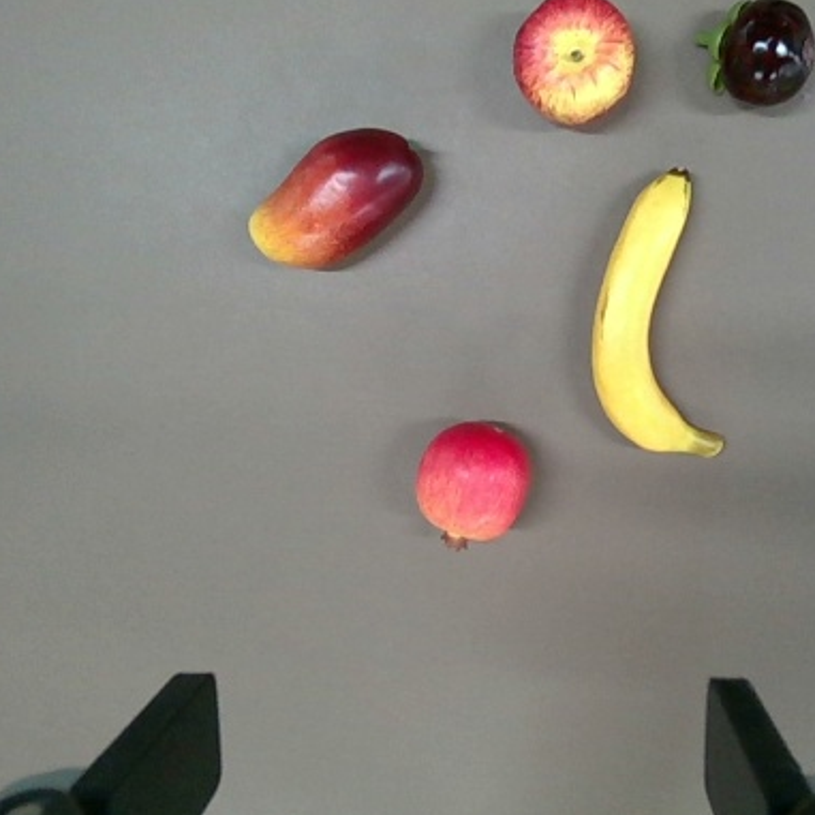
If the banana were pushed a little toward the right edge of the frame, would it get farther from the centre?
yes

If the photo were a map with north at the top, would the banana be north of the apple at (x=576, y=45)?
no

